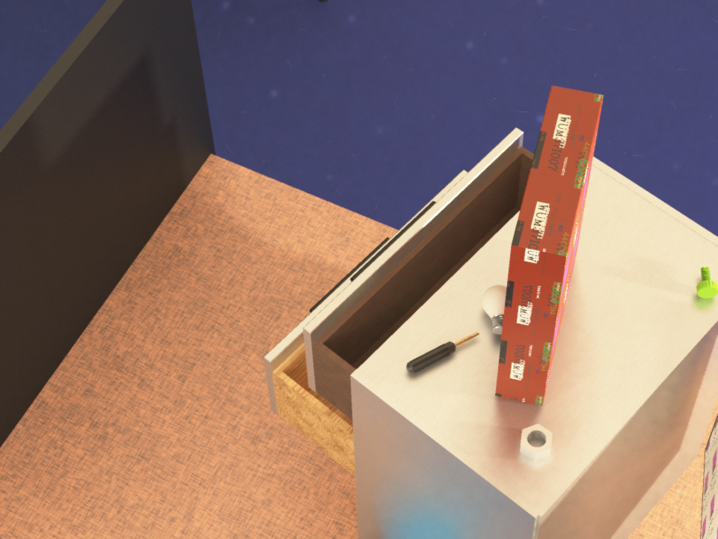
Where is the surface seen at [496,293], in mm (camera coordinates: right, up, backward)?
(153, -26, -1731)

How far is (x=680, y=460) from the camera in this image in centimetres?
208.3

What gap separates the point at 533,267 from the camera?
1480mm

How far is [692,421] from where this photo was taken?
6.518ft

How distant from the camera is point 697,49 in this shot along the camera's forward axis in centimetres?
361.7

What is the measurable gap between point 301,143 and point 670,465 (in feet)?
5.352

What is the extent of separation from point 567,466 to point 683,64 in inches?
83.73

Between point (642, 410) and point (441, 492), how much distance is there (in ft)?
0.799

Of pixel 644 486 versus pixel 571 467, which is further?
pixel 644 486

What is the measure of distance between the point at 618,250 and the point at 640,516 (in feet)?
1.514

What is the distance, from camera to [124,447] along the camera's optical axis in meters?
2.200

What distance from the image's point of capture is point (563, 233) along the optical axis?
1.464 metres

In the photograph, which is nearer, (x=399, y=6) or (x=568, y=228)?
(x=568, y=228)

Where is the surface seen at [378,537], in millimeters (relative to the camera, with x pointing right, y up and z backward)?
(26, -349, -2020)

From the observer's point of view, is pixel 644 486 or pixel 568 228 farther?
pixel 644 486

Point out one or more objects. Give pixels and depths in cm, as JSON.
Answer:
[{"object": "screwdriver", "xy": [435, 355], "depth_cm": 171.4}, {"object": "box", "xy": [547, 243], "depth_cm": 145.8}]

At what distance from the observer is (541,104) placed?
3.535m

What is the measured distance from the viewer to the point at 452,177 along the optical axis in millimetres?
3424
